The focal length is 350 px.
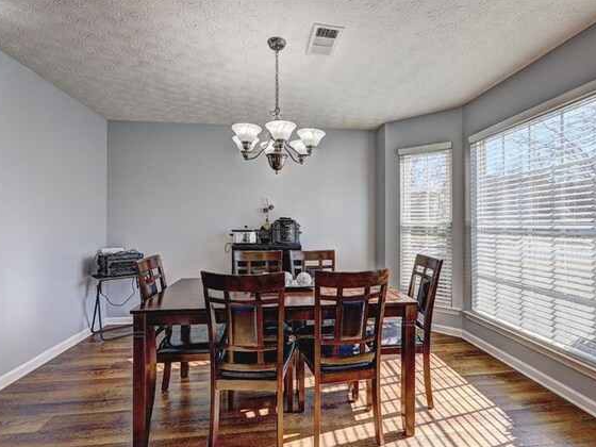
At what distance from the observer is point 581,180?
238 cm

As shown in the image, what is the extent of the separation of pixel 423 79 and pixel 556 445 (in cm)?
286

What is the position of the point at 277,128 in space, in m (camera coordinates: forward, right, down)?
(2.36, -0.14, -0.64)

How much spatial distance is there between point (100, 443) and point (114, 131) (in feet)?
12.0

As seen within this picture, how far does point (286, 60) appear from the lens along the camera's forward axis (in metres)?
2.78

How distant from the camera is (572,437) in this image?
2034 millimetres

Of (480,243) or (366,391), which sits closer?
(366,391)

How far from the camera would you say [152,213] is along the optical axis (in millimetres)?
4545

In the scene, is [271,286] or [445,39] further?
[445,39]

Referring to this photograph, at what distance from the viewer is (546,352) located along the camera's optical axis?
2634mm

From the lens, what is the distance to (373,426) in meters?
2.19

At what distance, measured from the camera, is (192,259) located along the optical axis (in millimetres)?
4578

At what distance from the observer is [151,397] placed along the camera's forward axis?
6.73ft

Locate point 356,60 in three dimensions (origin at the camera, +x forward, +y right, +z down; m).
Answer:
(2.78, 0.47, -1.31)

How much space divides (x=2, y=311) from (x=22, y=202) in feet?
2.93

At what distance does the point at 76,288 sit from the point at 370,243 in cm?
355

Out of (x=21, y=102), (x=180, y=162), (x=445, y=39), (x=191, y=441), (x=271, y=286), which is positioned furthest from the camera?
(x=180, y=162)

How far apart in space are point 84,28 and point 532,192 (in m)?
3.57

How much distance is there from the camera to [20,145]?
3.00 metres

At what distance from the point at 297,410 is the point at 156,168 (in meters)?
3.46

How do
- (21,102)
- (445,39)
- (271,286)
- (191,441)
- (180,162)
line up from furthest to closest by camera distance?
(180,162) > (21,102) > (445,39) > (191,441) > (271,286)

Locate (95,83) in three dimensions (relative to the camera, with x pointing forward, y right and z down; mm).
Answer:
(3346, -1909, -1321)

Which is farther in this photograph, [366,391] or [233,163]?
[233,163]
